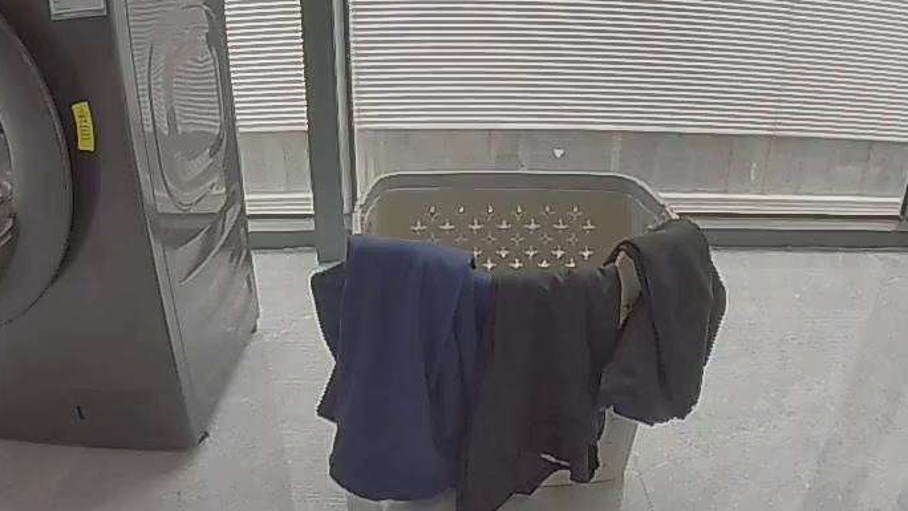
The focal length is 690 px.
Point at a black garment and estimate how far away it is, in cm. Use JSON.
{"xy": [657, 365], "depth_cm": 71.2}
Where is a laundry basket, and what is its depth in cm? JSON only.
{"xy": [506, 217], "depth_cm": 95.9}
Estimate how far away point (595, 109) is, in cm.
150.6
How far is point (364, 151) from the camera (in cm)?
154.7
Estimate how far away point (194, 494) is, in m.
0.866
